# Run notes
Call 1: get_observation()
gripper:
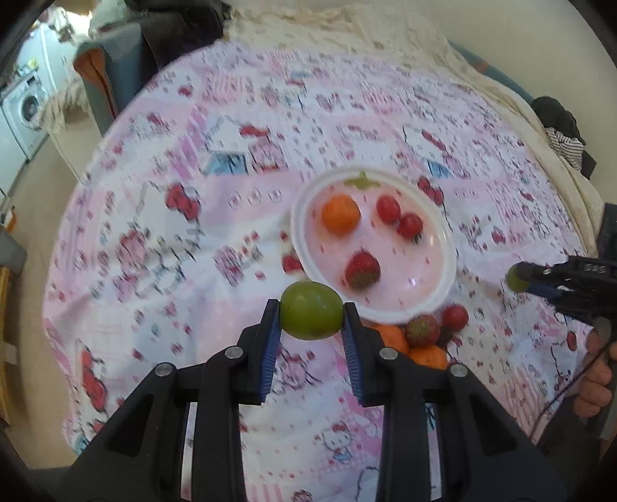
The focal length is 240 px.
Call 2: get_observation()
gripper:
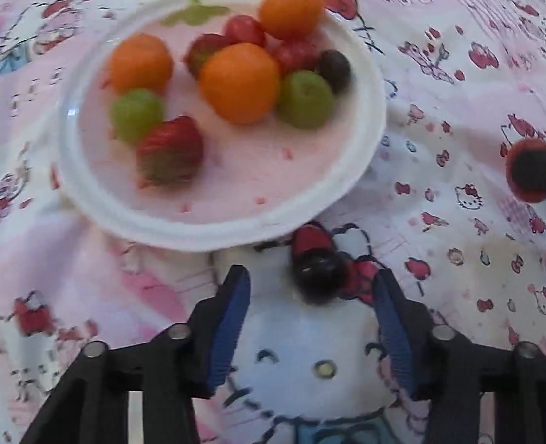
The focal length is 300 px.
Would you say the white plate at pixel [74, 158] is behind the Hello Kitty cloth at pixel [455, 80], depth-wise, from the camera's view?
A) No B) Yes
A

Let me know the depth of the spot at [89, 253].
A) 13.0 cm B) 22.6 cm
A

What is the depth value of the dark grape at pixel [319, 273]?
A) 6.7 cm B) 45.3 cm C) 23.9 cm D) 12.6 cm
D

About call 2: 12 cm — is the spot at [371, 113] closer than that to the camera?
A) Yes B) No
B

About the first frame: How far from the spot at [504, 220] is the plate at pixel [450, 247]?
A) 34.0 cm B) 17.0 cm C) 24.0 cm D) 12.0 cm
B

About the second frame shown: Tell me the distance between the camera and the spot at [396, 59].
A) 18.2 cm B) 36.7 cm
A

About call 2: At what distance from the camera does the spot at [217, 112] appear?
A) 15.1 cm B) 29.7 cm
A

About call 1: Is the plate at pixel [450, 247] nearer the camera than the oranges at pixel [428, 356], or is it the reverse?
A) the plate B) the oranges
B

